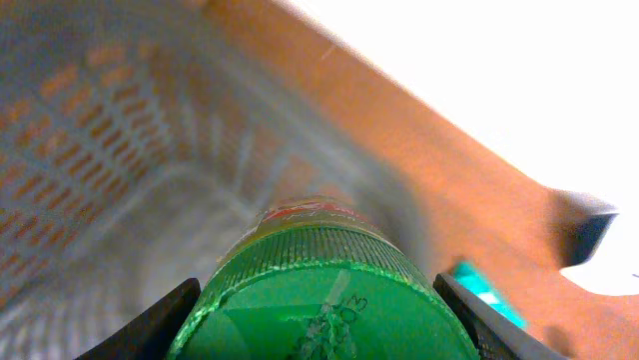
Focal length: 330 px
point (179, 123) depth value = 431 millimeters
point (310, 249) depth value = 75 millimeters
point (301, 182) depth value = 494 millimeters
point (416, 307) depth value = 69 millimeters
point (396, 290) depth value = 69 millimeters
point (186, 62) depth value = 489 millimeters
